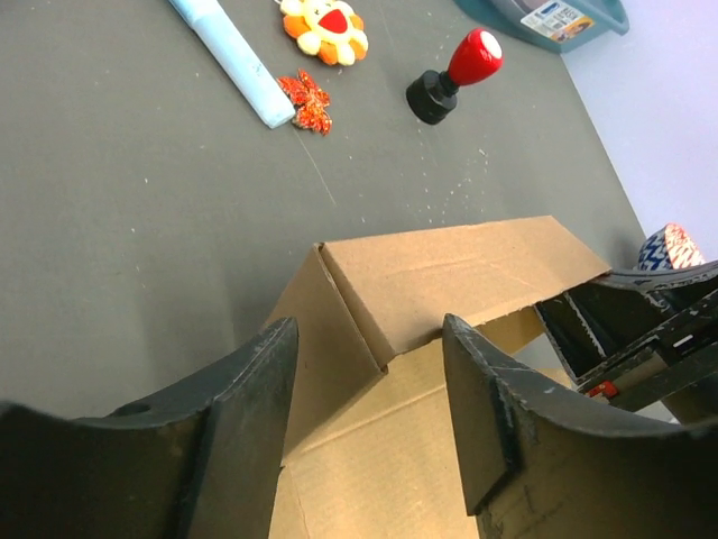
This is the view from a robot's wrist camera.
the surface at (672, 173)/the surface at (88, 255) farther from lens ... The surface at (672, 173)
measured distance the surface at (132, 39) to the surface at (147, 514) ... 26cm
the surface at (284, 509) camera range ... 19cm
